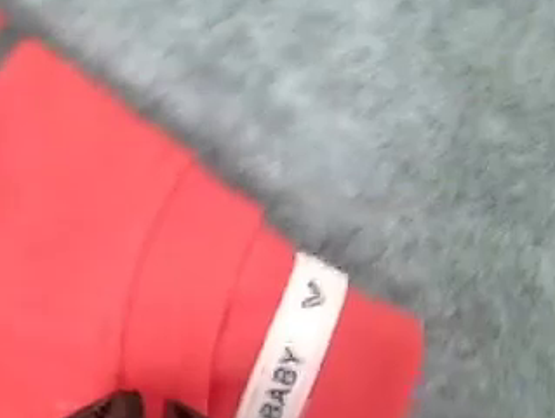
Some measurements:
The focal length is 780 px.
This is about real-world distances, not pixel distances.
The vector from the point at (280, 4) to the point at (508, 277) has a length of 0.07 m.
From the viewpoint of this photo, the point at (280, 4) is 0.16 m away.
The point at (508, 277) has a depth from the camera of 0.17 m.
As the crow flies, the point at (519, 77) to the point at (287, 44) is 0.05 m.
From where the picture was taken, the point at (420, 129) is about 0.17 m away.
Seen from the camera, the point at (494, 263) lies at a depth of 0.17 m.
